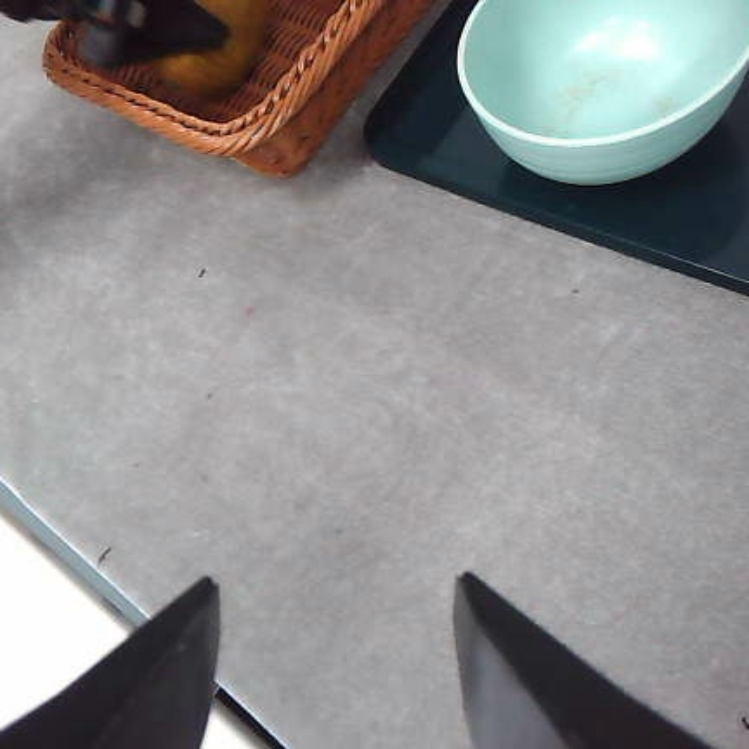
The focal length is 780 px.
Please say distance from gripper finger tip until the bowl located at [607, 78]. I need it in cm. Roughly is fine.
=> 33 cm from the fingertips.
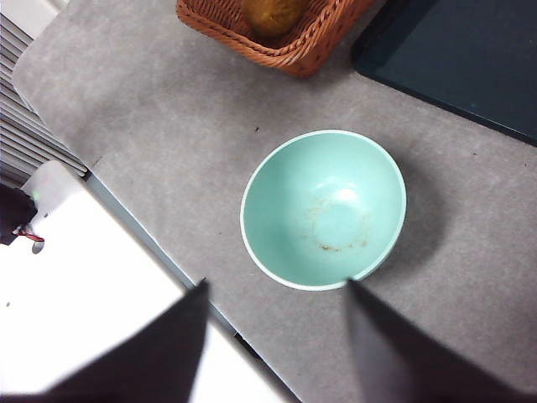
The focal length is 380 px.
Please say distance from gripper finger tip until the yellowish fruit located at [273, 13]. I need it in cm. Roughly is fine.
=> 33 cm from the fingertips.
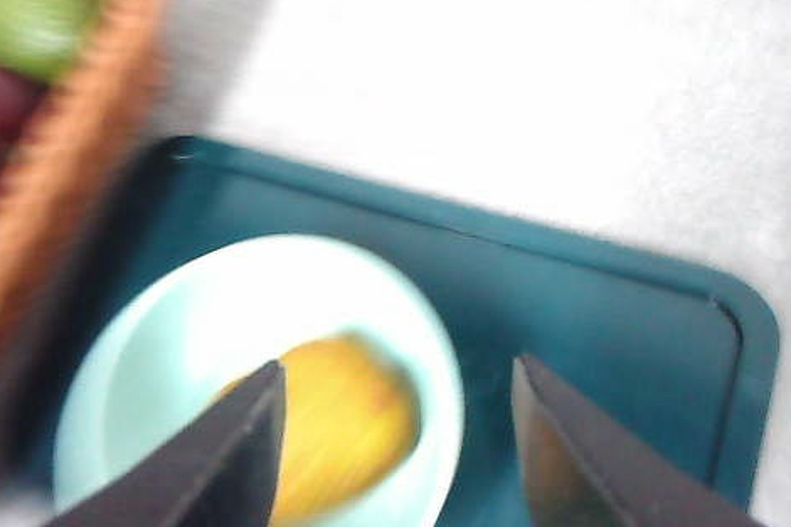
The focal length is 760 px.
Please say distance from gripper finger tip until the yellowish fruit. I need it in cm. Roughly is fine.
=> 13 cm from the fingertips.
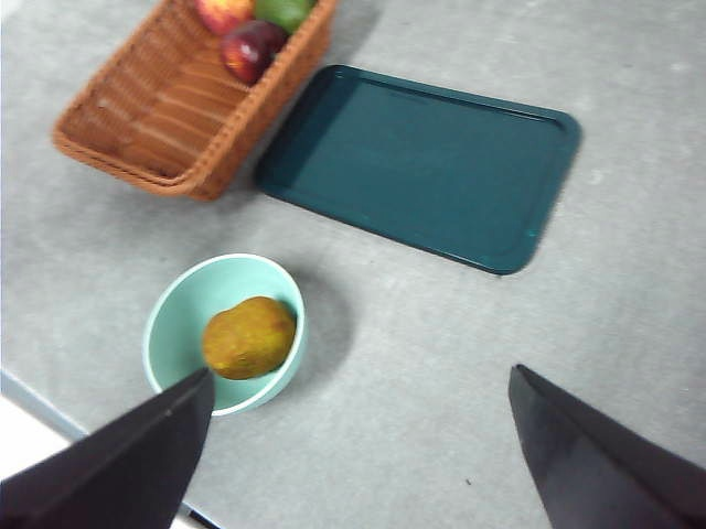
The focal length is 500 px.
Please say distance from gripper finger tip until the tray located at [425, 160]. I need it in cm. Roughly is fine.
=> 35 cm from the fingertips.
